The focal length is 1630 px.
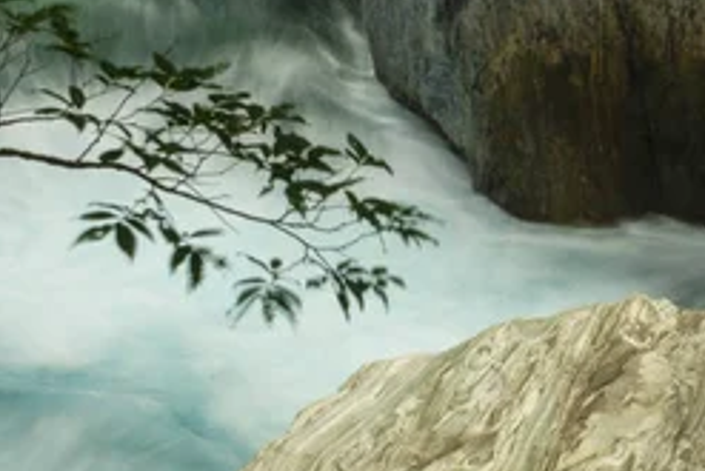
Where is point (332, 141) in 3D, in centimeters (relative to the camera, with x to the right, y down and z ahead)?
(-10, -50, 861)

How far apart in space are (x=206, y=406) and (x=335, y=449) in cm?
220

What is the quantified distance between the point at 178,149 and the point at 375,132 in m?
5.83

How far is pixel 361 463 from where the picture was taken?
414cm

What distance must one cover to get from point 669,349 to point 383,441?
84 centimetres

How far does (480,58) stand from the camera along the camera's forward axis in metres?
7.59

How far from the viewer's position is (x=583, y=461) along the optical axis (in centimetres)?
396

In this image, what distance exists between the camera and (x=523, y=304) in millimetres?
7090

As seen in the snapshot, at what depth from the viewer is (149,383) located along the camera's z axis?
6.55 meters

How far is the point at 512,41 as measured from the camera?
7.39 m

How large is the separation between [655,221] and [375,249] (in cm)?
134

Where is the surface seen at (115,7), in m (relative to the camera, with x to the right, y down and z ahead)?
(-1.37, -1.33, 9.63)

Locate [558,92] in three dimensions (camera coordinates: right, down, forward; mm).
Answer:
(934, -650, 7358)

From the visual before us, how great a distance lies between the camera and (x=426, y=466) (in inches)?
155

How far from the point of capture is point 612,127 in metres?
7.39

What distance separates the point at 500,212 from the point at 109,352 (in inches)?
81.1

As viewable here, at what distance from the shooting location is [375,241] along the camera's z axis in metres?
7.78
